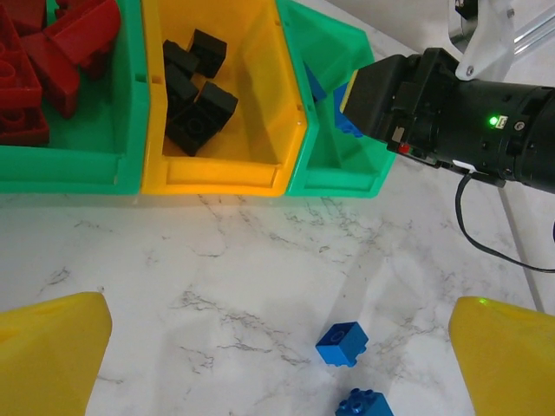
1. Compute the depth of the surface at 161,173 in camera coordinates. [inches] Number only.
9.2
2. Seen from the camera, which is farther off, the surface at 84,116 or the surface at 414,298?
surface at 414,298
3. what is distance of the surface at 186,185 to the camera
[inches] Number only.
9.7
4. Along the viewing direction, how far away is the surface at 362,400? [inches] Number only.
11.1
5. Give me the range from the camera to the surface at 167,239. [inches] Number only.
10.4
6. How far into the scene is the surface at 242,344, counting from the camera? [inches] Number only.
10.5
